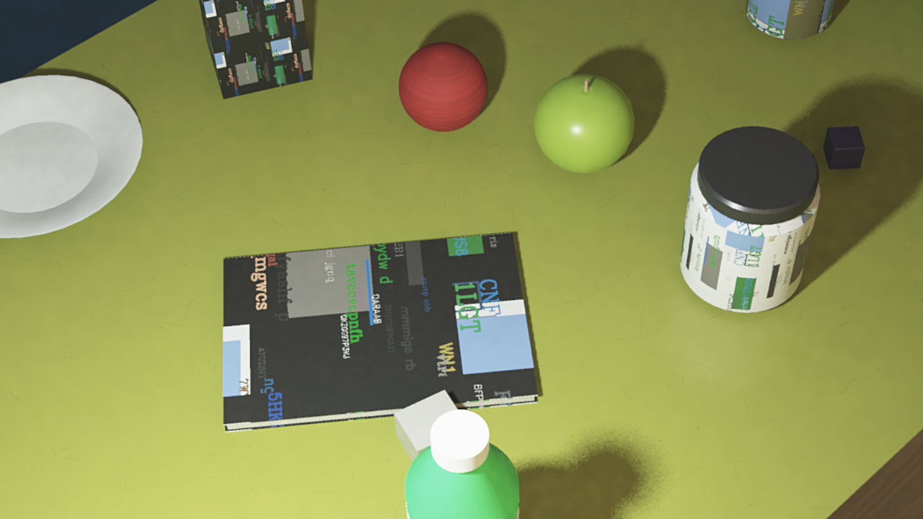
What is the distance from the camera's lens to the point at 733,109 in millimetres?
1165

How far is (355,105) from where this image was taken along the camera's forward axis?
1177 millimetres

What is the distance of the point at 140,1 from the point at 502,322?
5.232ft

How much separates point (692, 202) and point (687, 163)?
0.14 m

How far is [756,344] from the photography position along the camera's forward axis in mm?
1026

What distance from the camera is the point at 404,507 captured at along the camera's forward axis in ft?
3.13

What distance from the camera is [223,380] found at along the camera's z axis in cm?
100.6

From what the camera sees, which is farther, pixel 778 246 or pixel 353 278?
pixel 353 278

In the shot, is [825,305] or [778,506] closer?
[778,506]

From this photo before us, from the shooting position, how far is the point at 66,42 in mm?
2401

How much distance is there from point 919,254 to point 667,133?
20.5 centimetres

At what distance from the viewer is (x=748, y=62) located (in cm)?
119.7

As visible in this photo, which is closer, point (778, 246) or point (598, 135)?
point (778, 246)

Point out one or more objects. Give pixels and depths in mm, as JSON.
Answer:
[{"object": "jar", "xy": [749, 218], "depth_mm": 967}, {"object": "book", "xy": [373, 331], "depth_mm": 1029}]

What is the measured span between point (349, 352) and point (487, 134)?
228 millimetres

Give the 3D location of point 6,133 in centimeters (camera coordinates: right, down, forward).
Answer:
(-34.6, -9.5, 116.1)

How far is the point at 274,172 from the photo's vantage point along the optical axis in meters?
1.14

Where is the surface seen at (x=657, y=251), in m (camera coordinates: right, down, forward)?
(0.138, -0.005, 1.079)
